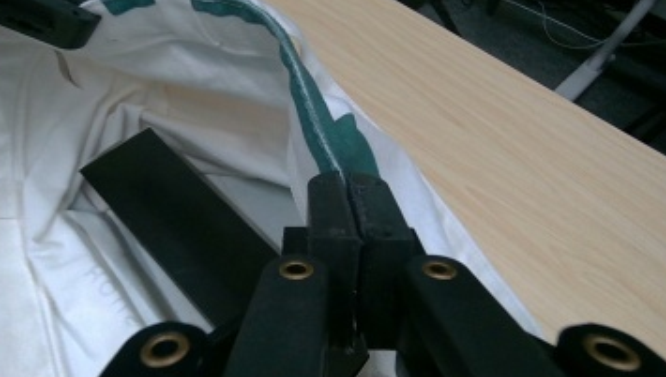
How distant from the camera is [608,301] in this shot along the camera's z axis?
0.957 ft

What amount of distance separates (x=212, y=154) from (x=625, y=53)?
1821 millimetres

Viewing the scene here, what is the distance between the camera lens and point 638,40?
1.546 metres

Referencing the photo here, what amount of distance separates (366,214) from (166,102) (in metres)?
0.218

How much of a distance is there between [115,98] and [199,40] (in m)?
0.108

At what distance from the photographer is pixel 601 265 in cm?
30.7

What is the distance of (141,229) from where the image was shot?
20.9 centimetres

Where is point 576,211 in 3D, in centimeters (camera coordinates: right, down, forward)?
(19.1, 1.7, 33.2)

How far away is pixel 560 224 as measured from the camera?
0.322 metres

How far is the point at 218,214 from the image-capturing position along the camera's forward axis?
8.65 inches

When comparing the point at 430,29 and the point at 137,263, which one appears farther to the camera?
the point at 430,29

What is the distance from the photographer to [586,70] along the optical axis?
1.454m

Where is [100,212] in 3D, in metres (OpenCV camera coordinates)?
(-0.150, 0.016, 0.254)

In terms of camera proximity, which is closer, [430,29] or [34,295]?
[34,295]

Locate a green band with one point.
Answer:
(325, 137)

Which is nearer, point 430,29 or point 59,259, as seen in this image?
point 59,259

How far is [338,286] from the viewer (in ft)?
0.264

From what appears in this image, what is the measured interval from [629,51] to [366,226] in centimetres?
193.7
